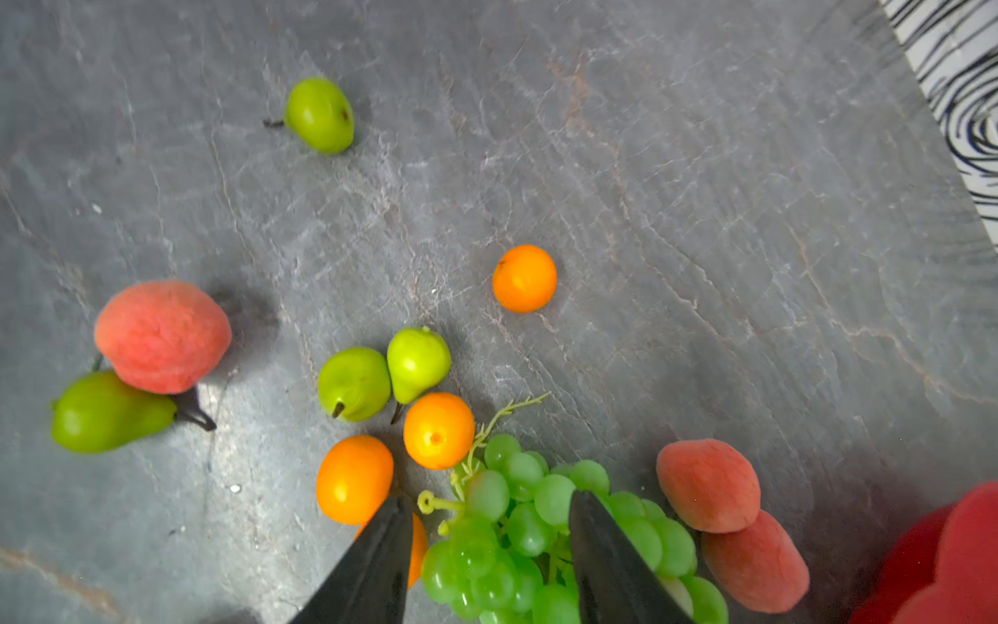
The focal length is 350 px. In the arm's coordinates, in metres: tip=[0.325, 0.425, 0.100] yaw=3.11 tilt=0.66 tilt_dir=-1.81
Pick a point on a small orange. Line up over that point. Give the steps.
Small orange: pixel (438, 434)
Spot straight below the gripper: (461, 458)
Gap right in the picture ≈ -0.010 m
Gap up in the picture ≈ 0.010 m
Picture right, in the arm's axes = (cos(yaw), sin(yaw)) = (cos(3.11), sin(3.11)) = (-1.000, 0.032)
Picture up, in the arm's axes = (-sin(yaw), cos(yaw)) = (-0.032, -1.000)
Move = gap right × picture right + gap up × picture up = -0.010 × (-1.000, 0.032) + 0.010 × (-0.032, -1.000) = (0.010, -0.010) m
New position = tip + move = (0.325, 0.425) + (0.010, -0.010) = (0.335, 0.415) m
Length of the move = √(0.010² + (-0.010)²) = 0.014 m
Lined up already (within 0.02 m)? 0.014 < 0.02, so yes
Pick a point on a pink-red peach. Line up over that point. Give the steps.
Pink-red peach: pixel (708, 479)
Spot straight below the gripper: (461, 458)
Gap right in the picture ≈ 0.116 m
Gap up in the picture ≈ -0.011 m
Picture right, in the arm's axes = (cos(yaw), sin(yaw)) = (cos(3.11), sin(3.11)) = (-1.000, 0.032)
Picture up, in the arm's axes = (-sin(yaw), cos(yaw)) = (-0.032, -1.000)
Move = gap right × picture right + gap up × picture up = 0.116 × (-1.000, 0.032) + (-0.011) × (-0.032, -1.000) = (-0.116, 0.015) m
New position = tip + move = (0.325, 0.425) + (-0.116, 0.015) = (0.209, 0.440) m
Length of the move = √((-0.116)² + 0.015²) = 0.117 m
Lined up already (within 0.02 m)? 0.117 ≥ 0.02, so no
